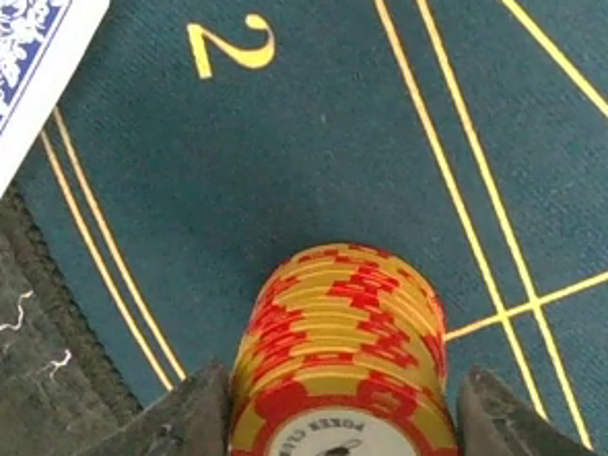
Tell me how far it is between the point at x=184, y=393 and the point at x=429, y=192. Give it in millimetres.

65 millimetres

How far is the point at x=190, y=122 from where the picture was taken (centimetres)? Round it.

17 centimetres

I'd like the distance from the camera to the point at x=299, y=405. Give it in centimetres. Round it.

13 centimetres

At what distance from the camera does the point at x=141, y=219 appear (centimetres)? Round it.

18 centimetres

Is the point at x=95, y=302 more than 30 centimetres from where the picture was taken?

no

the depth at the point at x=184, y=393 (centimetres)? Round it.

13 centimetres

